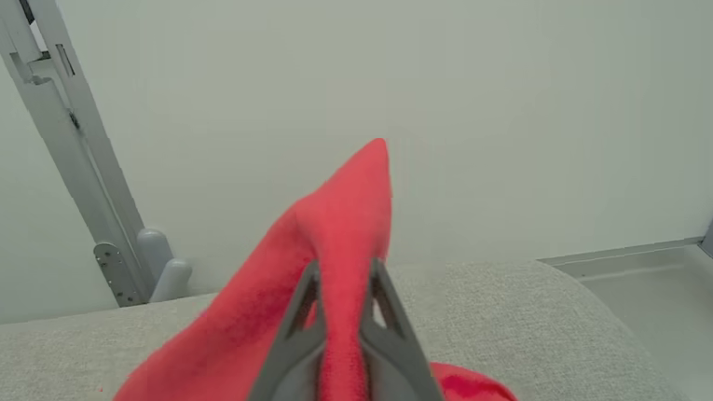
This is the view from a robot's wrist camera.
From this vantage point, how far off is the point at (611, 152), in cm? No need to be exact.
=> ~59 cm.
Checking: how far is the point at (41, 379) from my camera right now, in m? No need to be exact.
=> ~0.26 m.
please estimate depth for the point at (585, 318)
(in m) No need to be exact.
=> ~0.33 m.
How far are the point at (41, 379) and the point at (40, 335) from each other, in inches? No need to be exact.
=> ~2 in.
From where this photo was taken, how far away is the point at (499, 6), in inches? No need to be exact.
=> ~18 in.
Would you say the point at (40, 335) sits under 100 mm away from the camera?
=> No.
